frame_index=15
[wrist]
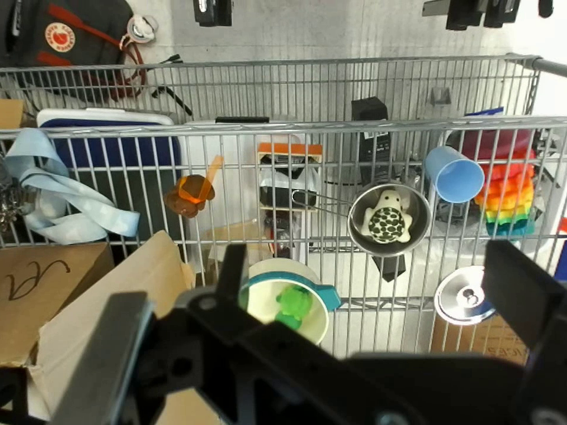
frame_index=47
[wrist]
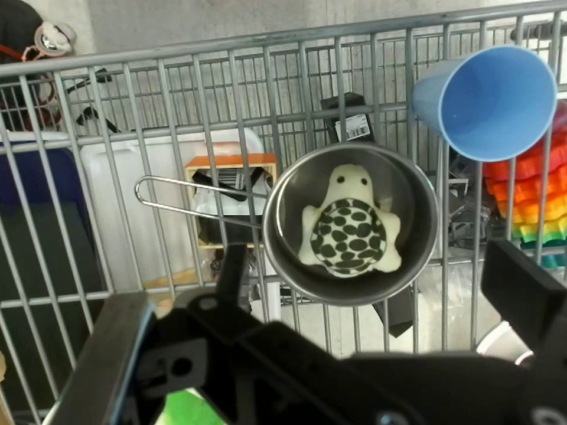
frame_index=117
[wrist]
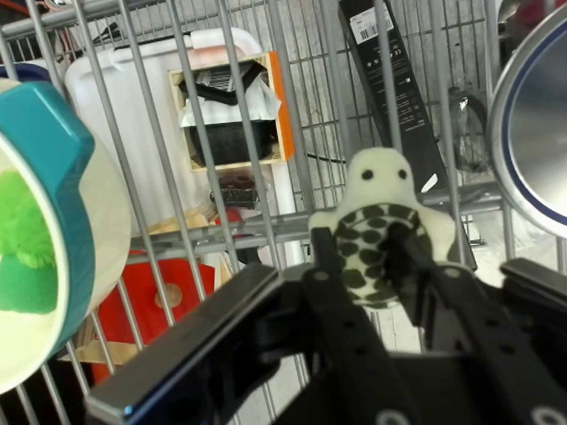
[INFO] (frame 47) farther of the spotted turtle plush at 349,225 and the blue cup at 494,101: The spotted turtle plush
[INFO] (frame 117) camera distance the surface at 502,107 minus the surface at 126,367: 8.2 cm
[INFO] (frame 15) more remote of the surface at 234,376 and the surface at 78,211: The surface at 78,211
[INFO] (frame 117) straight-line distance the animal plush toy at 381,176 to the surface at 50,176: 11.8 cm
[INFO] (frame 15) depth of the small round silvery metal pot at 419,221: 55.2 cm
